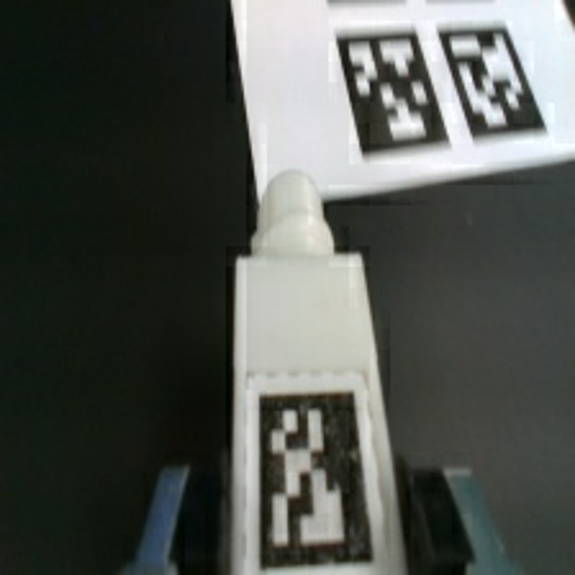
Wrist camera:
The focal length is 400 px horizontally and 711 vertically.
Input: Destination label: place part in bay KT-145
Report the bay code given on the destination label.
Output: The bay code is KT-145.
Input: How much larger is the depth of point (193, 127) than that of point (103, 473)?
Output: 47 millimeters
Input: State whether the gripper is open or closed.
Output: The gripper looks closed around the object between its fingers.
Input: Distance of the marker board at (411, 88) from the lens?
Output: 209 millimeters
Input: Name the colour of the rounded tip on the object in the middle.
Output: The rounded tip is white.
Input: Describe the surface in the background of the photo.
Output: A plain, dark surface
